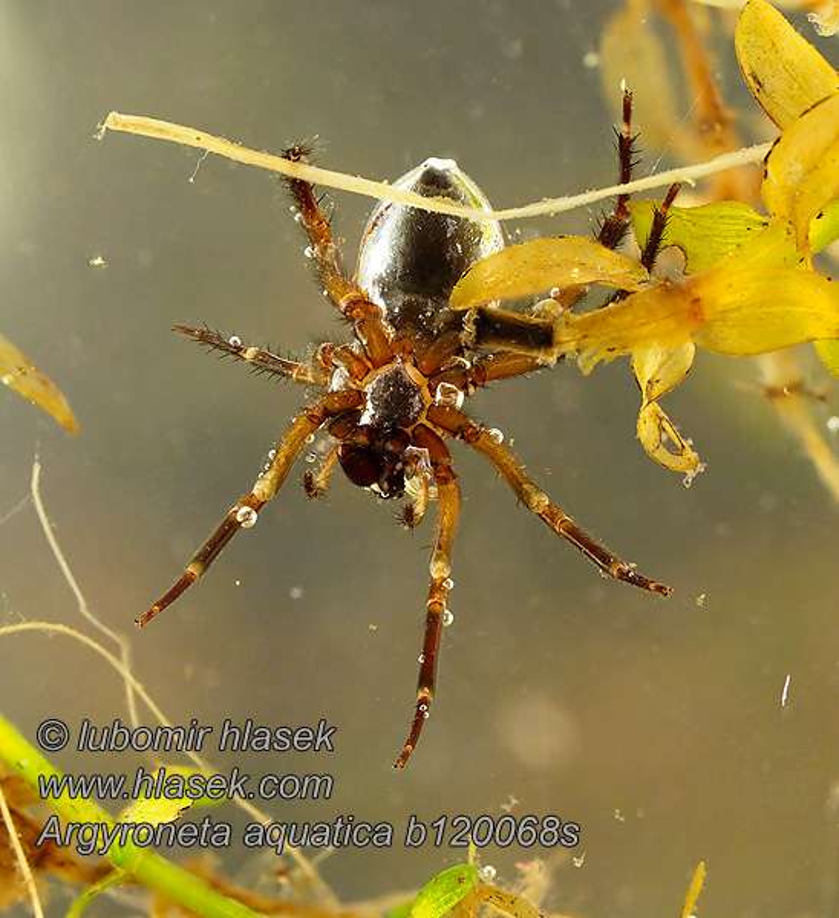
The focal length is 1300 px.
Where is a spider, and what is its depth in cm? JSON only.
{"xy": [409, 380], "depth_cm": 5.7}
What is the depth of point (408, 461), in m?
0.056
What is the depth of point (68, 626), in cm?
6.6
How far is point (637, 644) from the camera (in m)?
0.069
